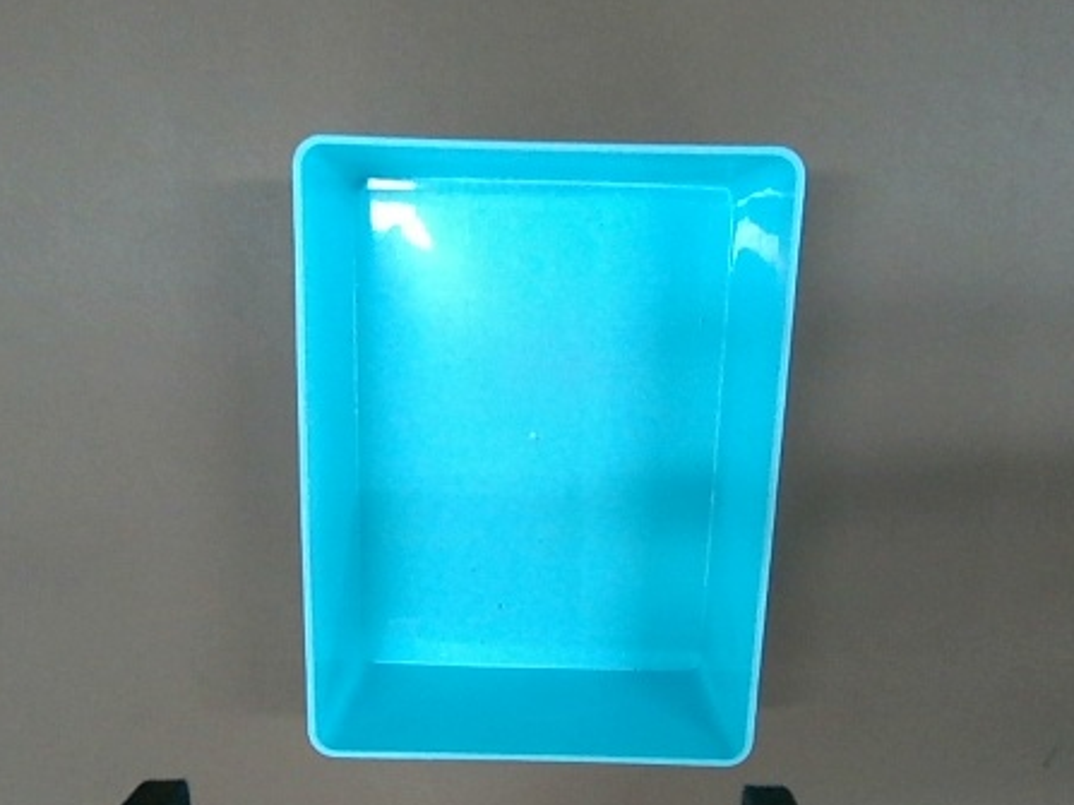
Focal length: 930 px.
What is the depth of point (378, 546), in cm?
58.4
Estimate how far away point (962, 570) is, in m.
0.588
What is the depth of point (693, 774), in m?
0.622
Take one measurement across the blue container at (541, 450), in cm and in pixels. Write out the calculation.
Real span ≈ 24.3 cm
Edge pixels: (298, 445), (778, 458)
Span in pixels = sqrt((778 - 298)^2 + (458 - 445)^2) = 480 px
